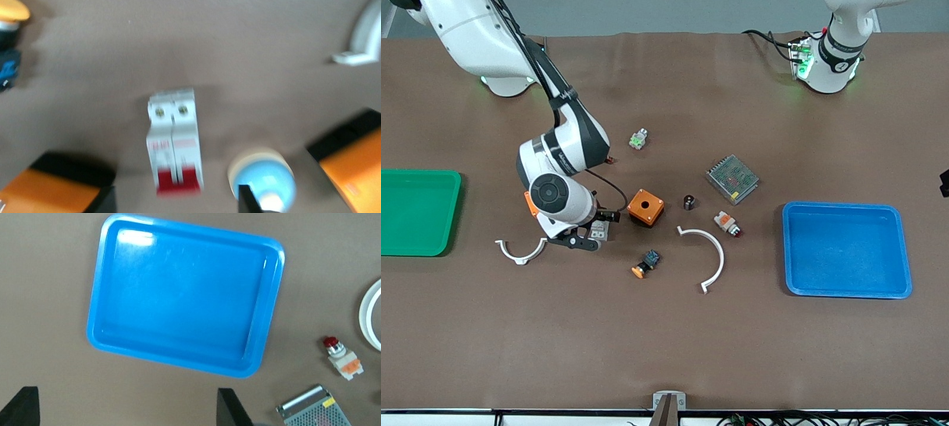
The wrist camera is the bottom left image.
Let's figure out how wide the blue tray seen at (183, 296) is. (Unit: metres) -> 0.334
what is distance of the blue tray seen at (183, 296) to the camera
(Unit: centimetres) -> 58.4
